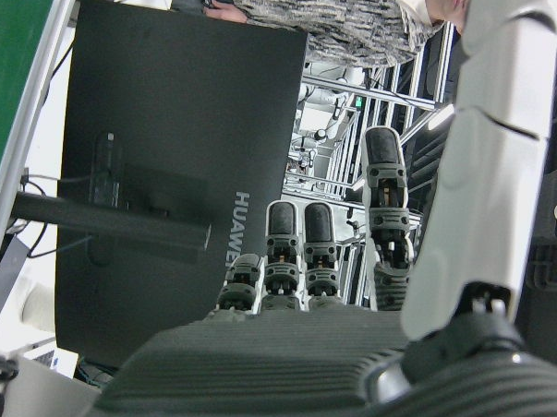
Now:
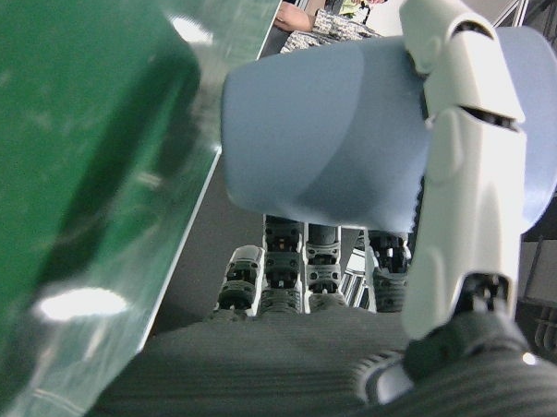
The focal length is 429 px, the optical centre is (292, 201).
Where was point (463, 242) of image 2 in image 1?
moved
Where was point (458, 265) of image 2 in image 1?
moved
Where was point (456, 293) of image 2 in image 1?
moved
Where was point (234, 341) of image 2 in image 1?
on the gripper
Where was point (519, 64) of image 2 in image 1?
out of view
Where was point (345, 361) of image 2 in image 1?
on the gripper
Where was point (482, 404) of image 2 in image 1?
on the gripper
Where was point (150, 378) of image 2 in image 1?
on the gripper
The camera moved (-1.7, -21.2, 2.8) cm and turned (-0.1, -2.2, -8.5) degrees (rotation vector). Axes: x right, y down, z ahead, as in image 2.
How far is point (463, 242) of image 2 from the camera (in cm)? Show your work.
Match in image 1: it moved, so can't triangulate
Estimated depth ≈ 7.7 cm
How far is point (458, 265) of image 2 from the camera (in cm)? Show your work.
Match in image 1: it moved, so can't triangulate
Estimated depth ≈ 7.7 cm
